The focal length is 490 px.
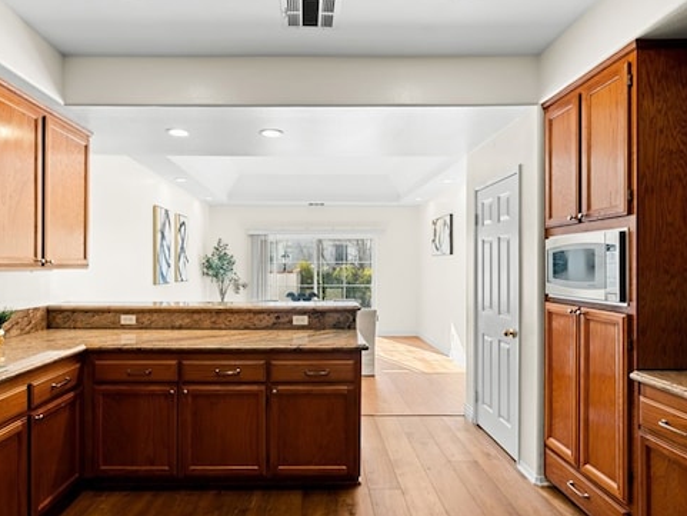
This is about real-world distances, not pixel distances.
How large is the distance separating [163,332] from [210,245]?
578 cm

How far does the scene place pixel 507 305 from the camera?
3.53 metres

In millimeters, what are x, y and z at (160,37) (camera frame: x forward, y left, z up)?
(2734, 1042, 1247)

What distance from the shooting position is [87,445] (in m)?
2.71

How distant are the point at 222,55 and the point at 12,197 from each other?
57.1 inches

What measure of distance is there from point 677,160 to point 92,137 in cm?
366

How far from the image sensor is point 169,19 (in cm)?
254

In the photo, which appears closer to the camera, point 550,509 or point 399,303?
point 550,509

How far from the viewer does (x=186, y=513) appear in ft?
8.32

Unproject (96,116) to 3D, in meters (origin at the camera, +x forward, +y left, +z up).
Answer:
(3.12, 1.63, 0.93)

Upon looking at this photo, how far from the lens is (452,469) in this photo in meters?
3.21

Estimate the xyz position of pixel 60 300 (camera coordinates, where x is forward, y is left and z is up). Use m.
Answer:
(3.53, 2.14, -0.32)

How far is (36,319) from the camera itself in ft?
10.5

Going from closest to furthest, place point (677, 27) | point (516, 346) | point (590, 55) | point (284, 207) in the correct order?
point (677, 27)
point (590, 55)
point (516, 346)
point (284, 207)

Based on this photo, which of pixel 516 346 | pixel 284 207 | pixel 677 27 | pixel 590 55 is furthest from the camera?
pixel 284 207

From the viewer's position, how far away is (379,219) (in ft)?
30.7

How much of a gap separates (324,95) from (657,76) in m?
1.69

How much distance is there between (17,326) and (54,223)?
74 cm

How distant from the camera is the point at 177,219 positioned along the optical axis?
662cm

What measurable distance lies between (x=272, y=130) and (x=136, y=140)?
109 centimetres

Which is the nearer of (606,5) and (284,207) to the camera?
(606,5)

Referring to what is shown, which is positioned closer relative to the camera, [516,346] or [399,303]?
[516,346]

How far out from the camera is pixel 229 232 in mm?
9092
